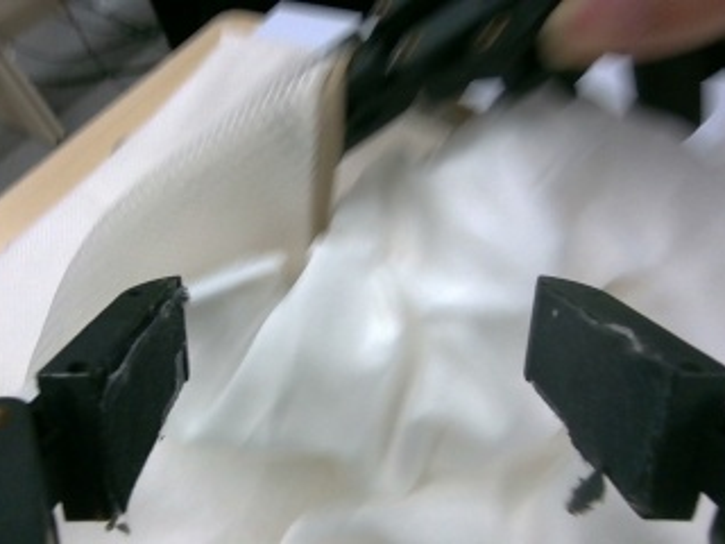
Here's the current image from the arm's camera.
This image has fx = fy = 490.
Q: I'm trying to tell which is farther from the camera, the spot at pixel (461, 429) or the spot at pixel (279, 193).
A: The spot at pixel (461, 429)
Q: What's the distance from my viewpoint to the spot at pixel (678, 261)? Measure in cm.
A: Roughly 31.1 cm
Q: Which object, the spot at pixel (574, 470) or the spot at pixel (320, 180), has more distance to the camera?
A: The spot at pixel (574, 470)
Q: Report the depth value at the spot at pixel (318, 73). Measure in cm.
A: Roughly 13.6 cm
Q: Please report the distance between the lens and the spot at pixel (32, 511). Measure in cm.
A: Roughly 4.1 cm
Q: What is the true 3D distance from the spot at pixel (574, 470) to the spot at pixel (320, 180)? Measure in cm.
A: Roughly 19.7 cm
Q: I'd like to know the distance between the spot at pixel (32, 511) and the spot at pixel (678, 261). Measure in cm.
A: Roughly 34.8 cm
